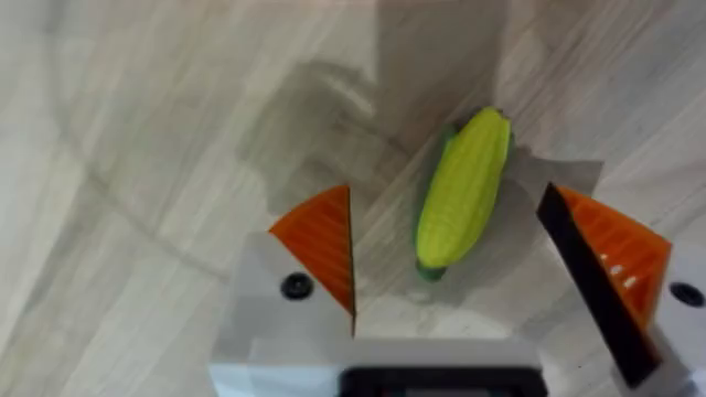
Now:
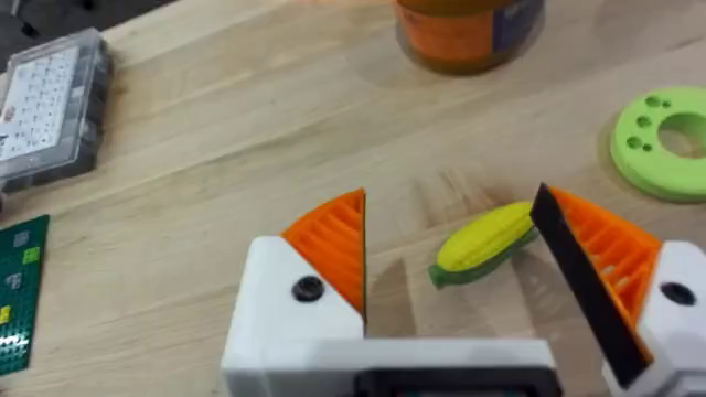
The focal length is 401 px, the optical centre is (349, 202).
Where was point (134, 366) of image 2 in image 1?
[159, 336]
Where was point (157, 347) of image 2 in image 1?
[180, 319]
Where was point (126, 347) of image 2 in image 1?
[153, 319]
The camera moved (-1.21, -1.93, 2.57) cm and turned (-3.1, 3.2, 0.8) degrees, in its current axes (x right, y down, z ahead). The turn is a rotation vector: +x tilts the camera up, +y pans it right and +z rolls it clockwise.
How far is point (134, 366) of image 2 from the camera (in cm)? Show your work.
Match in image 1: (159, 336)
Lens distortion: small
With the camera's turn undone = (159, 336) rotated by (3.1, -3.2, -0.8) degrees = (136, 319)
Shift in y = 319 - 366 = -47 px
Pixels from centre = 319 - 202 = 117 px
Depth = (focal length × move down - pixels from centre × move ahead) / shift = (401 × (-1.93) - 117 × 2.57) / (-47) = (-773.93 - 300.69) / (-47) = -1074.62 / (-47) = 22.9 cm
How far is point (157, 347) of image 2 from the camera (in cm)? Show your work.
Match in image 1: (180, 319)
Lens distortion: small
With the camera's turn undone = (180, 319) rotated by (3.1, -3.2, -0.8) degrees = (157, 301)
Shift in y = 301 - 347 = -46 px
Pixels from centre = 301 - 202 = 99 px
Depth = (focal length × move down - pixels from centre × move ahead) / shift = (401 × (-1.93) - 99 × 2.57) / (-46) = (-773.93 - 254.43) / (-46) = -1028.36 / (-46) = 22.4 cm
